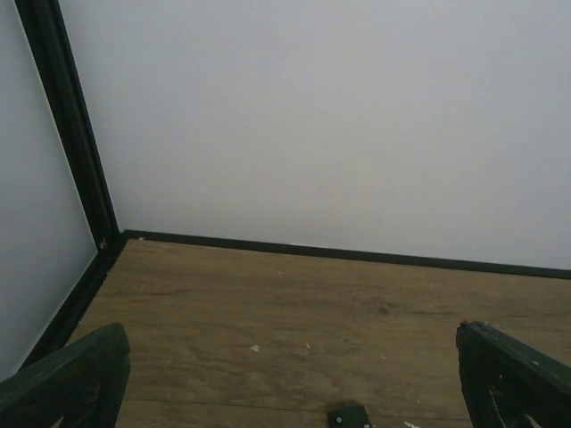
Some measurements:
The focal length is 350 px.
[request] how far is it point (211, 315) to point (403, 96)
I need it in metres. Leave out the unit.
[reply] 0.359
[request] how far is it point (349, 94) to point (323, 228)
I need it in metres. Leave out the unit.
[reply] 0.214
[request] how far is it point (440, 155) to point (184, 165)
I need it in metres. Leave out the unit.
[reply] 0.354
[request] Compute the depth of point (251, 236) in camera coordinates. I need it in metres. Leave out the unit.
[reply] 0.571
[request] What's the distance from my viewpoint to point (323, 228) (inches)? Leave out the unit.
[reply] 21.9
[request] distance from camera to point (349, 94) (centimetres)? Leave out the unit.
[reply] 42.5
